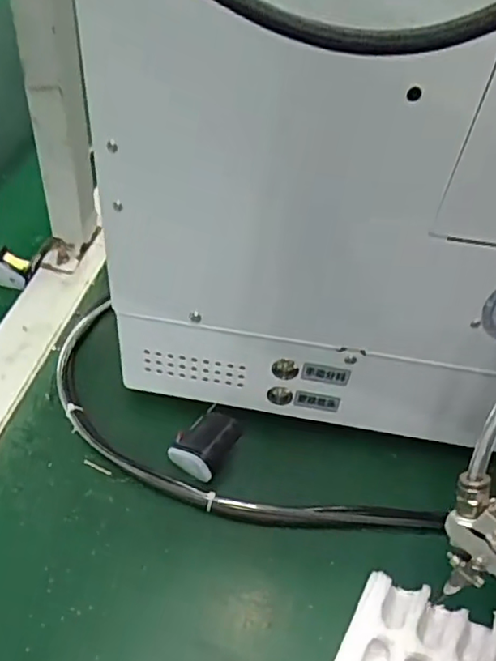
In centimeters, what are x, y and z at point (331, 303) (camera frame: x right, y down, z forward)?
(4.6, -0.9, 35.7)

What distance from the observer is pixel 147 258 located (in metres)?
0.356

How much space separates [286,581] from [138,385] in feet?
0.574

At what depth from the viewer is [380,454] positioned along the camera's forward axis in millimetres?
423

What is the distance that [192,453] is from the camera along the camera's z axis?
38.3 centimetres

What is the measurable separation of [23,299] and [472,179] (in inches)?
14.01

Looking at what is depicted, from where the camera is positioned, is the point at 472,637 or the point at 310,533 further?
the point at 310,533

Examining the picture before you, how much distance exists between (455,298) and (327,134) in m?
0.122

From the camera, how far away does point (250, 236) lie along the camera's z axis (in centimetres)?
33.2

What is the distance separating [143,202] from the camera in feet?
1.087

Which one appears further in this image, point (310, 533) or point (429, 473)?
point (429, 473)

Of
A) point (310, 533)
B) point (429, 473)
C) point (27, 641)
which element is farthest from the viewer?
point (429, 473)

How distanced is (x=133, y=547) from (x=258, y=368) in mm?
142

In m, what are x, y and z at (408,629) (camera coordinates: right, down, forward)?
(0.091, 0.165, 0.307)

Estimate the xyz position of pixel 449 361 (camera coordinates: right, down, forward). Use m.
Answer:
(0.118, 0.024, 0.371)

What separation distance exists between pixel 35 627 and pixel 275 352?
22.1cm

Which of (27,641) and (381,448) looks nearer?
(27,641)

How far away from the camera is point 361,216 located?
0.316 metres

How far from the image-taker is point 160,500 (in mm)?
378

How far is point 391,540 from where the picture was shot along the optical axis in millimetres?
368

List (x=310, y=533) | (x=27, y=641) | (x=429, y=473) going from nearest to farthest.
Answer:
(x=27, y=641), (x=310, y=533), (x=429, y=473)

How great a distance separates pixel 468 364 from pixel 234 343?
14.0cm

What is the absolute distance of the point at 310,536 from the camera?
0.369 meters
